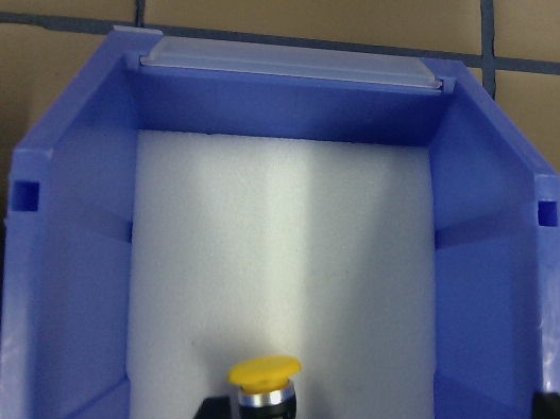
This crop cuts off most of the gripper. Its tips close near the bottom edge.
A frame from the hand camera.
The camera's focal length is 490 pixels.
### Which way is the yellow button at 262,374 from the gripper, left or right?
left

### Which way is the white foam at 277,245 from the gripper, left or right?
left

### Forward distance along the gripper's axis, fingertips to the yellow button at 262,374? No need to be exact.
9cm

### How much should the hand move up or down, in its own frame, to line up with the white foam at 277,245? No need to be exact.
3cm up

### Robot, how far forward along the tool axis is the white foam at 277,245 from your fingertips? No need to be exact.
13cm

